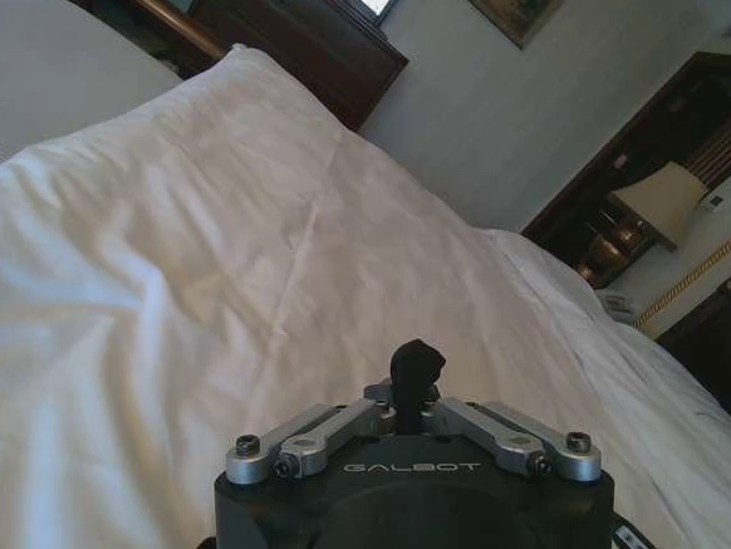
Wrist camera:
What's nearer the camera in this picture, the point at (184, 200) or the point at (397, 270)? The point at (184, 200)
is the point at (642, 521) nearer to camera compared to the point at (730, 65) Yes
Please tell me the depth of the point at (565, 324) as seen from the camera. 1305mm
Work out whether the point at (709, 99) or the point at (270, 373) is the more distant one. The point at (709, 99)
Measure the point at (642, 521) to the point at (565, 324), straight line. 617mm
